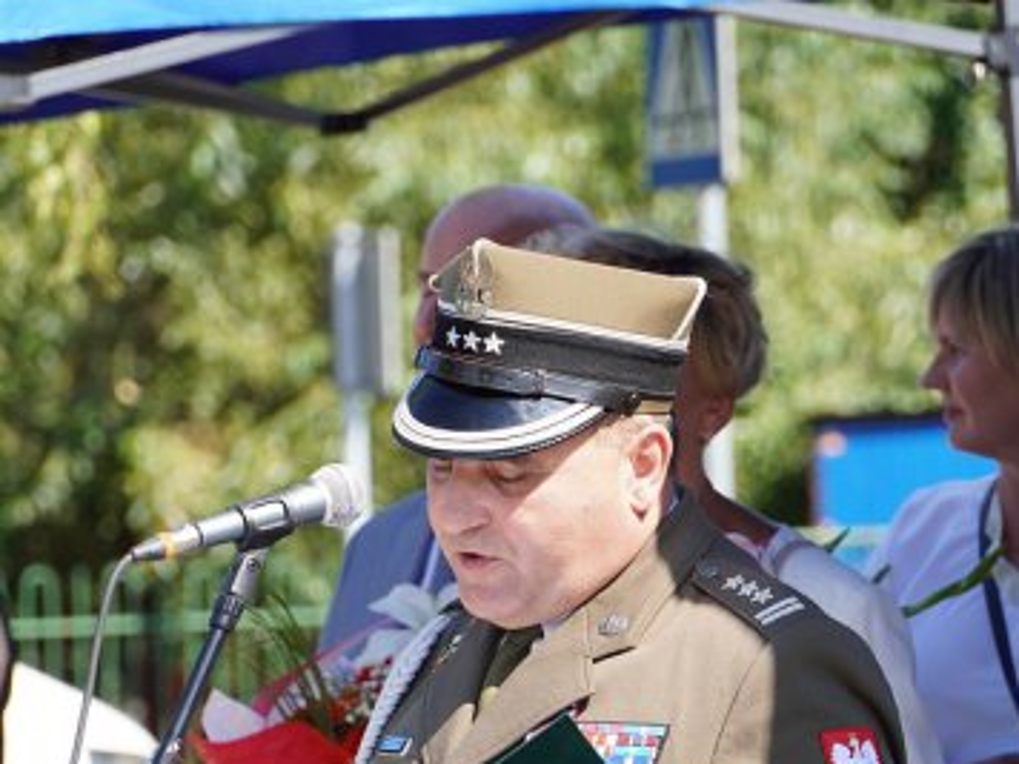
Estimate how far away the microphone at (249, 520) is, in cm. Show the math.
Opposite edges: (129, 551), (363, 499)
Physical size across the line of sight ≈ 25.0 cm
Size in the image = √((363 - 129)² + (551 - 499)²) = 240 px
Focal length ≈ 5880 px
Distance = focal length · physical size / size in the image = 5880 · 25.0 / 240 = 612.5 cm
